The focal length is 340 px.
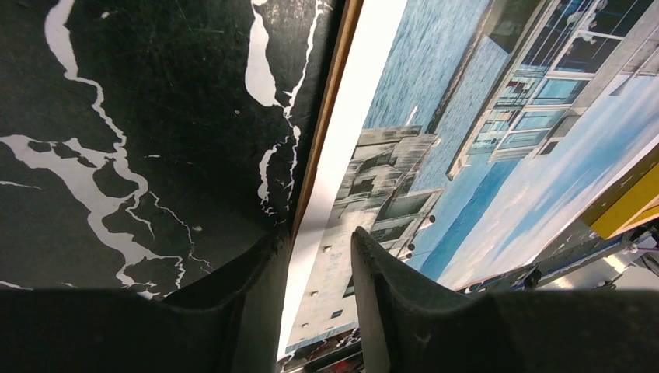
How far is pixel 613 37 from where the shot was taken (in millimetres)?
143

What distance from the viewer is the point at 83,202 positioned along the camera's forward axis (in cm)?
9.9

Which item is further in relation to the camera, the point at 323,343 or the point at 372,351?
the point at 323,343

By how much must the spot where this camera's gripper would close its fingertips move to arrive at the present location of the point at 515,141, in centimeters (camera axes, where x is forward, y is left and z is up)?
(2.1, -10.1, 4.2)

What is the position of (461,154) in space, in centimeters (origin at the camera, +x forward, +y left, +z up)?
(15.8, -6.5, 1.7)

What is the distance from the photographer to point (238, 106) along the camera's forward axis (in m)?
0.098

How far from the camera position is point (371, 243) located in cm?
11.5

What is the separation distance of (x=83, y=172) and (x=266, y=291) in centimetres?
6.0

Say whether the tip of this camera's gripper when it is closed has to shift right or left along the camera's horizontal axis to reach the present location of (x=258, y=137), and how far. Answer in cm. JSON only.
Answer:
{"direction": "left", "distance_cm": 1.9}

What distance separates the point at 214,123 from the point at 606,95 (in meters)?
0.199

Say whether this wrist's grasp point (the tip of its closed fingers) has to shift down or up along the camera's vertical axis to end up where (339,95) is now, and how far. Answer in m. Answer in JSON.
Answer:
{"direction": "up", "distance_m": 0.047}

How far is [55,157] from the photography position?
0.086m

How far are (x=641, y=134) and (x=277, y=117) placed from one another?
0.271 m

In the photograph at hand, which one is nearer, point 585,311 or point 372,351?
point 585,311

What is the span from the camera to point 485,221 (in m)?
0.228

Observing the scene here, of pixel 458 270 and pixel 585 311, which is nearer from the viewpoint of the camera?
pixel 585 311

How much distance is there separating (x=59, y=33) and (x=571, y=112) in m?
0.212

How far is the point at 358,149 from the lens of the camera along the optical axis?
127mm

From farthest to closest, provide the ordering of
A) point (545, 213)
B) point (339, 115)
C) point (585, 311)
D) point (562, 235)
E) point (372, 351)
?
point (562, 235) → point (545, 213) → point (339, 115) → point (372, 351) → point (585, 311)

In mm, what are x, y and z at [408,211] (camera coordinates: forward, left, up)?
(175, -44, -11)

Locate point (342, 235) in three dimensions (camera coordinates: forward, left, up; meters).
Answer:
(0.164, -0.009, -0.022)

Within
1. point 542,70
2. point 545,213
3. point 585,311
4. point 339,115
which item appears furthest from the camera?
point 545,213

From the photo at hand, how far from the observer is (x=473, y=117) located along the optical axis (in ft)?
0.469

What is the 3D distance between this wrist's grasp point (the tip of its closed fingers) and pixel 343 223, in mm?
15

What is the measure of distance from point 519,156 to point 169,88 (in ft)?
0.580

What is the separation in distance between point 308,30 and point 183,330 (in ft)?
0.257

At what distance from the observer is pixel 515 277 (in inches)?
15.38
